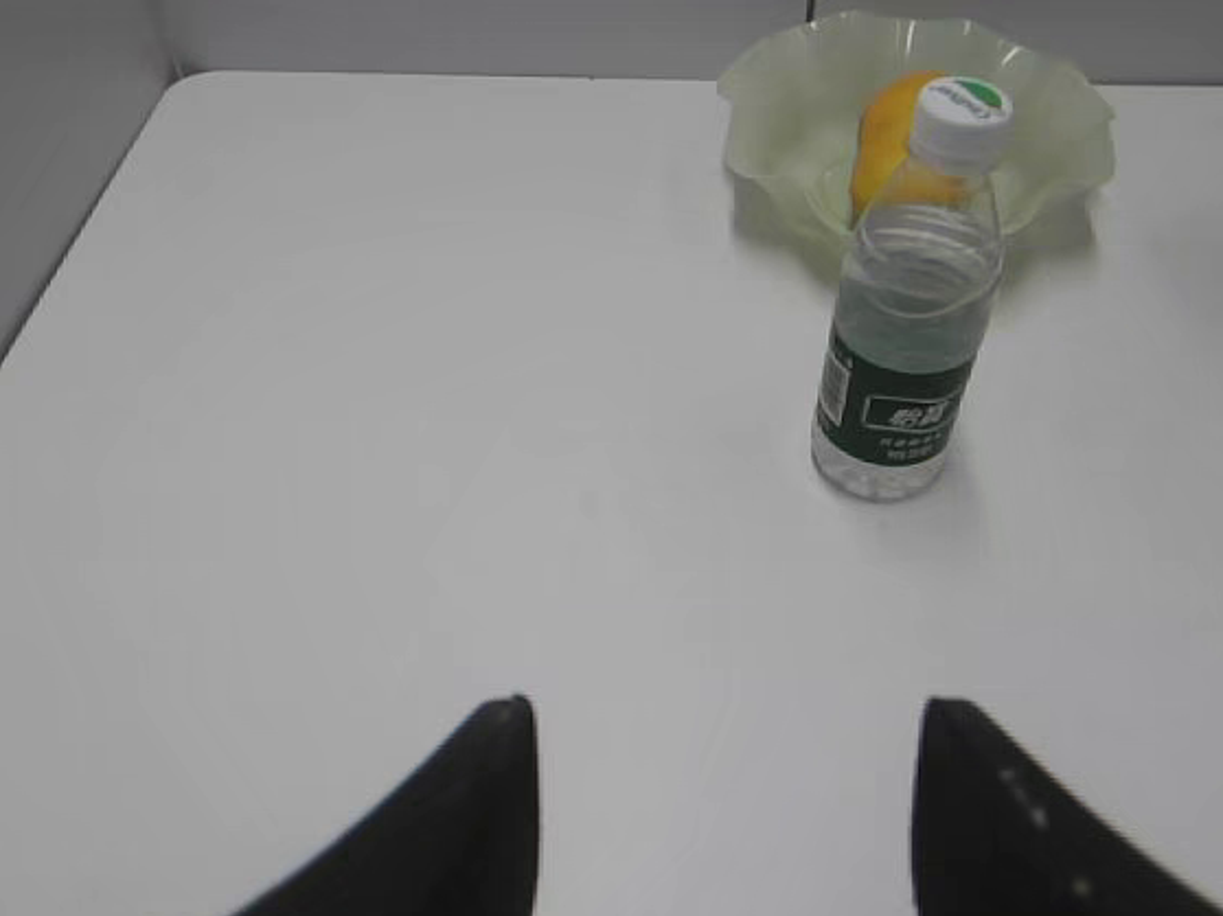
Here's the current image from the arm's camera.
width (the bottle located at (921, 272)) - 5 centimetres
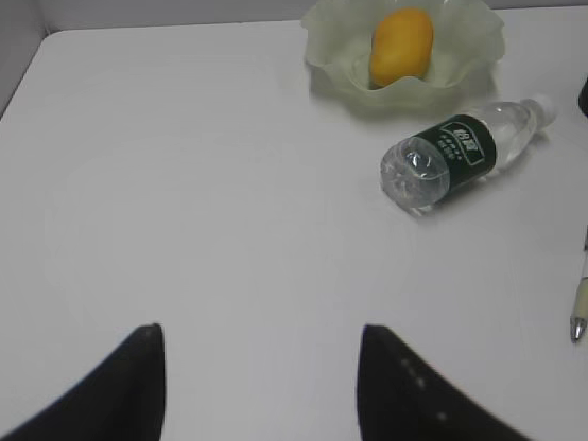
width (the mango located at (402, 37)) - 6 centimetres
